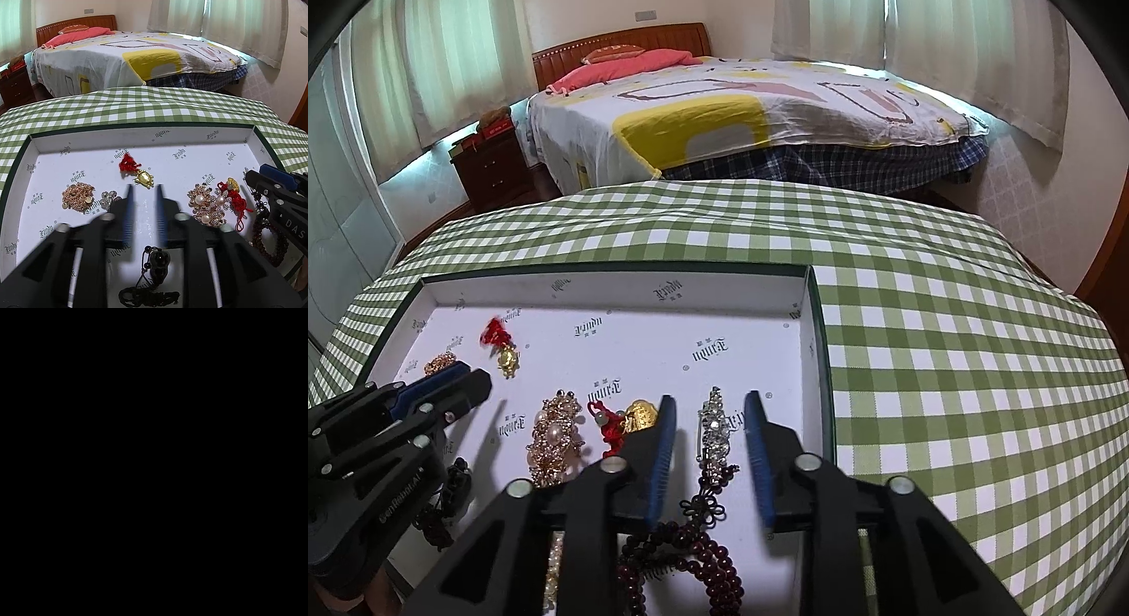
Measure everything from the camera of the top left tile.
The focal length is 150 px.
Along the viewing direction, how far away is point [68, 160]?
16.0 centimetres
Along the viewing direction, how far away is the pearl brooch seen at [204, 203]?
13.2 centimetres
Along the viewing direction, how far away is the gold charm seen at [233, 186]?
14.5 centimetres
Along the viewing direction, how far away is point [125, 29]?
172.1 centimetres
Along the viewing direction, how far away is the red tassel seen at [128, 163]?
15.2 centimetres
